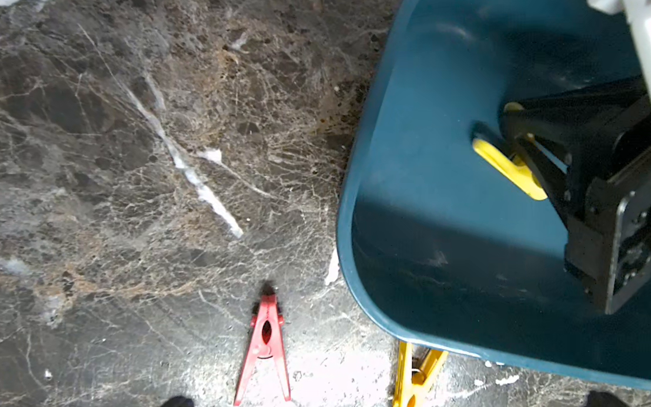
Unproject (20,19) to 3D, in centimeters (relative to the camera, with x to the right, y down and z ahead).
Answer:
(-13.2, -7.7, 19.5)

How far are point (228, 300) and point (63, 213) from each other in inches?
3.37

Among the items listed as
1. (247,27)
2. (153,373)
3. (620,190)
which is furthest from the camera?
(153,373)

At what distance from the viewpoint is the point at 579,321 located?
0.247 meters

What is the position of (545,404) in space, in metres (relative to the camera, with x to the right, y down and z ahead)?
(0.157, 0.133, 0.265)

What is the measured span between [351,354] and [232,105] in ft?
0.485

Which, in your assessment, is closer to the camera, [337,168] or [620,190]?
[620,190]

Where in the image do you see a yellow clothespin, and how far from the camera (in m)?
(504, 166), 0.220 m

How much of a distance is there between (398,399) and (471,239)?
0.100 meters

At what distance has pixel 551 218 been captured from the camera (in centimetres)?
24.0

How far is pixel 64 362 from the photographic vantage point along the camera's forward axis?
219 mm

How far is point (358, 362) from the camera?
241mm

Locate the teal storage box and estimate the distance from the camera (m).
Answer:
(440,273), 0.235 m

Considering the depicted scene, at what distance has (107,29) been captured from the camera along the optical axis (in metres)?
0.199

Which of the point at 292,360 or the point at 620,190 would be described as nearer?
the point at 620,190

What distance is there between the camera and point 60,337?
21.7 centimetres

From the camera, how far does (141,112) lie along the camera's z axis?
8.12 inches

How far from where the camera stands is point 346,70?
0.215 m

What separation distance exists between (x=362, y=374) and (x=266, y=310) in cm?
7.4
